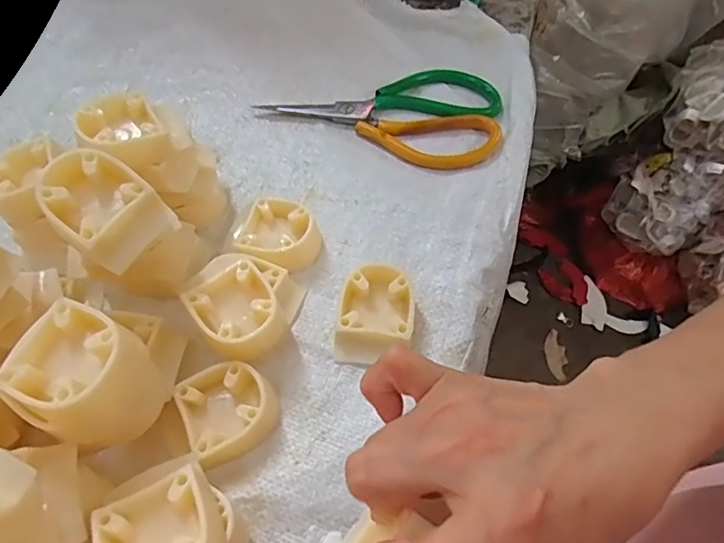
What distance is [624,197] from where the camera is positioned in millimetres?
1030

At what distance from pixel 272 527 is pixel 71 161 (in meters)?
0.21

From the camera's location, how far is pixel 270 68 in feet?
1.56

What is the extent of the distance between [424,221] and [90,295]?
0.23 metres

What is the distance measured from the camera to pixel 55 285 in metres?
0.32

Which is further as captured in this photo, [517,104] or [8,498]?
[517,104]

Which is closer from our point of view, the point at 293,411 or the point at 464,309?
the point at 293,411

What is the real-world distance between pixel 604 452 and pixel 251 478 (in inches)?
7.05

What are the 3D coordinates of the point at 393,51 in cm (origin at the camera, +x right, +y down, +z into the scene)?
(2.7, -19.0, 46.0)

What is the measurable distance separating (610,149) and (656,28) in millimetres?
252

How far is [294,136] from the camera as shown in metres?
0.42

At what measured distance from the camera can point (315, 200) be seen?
0.39m

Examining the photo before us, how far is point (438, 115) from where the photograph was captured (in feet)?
1.39

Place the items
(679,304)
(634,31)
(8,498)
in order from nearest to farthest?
(8,498)
(634,31)
(679,304)

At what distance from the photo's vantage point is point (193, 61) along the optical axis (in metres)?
0.48

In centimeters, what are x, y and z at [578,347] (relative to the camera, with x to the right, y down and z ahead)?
(44.6, 15.6, 109.6)

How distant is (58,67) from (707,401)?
543 millimetres

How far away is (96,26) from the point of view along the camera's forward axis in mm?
506

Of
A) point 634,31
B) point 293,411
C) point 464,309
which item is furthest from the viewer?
point 634,31

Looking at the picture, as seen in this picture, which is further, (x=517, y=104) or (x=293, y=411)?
(x=517, y=104)

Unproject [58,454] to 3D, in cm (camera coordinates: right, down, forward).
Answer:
(-13.8, 8.3, 24.2)

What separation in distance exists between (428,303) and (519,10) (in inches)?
13.03

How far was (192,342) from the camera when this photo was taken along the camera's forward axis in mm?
321
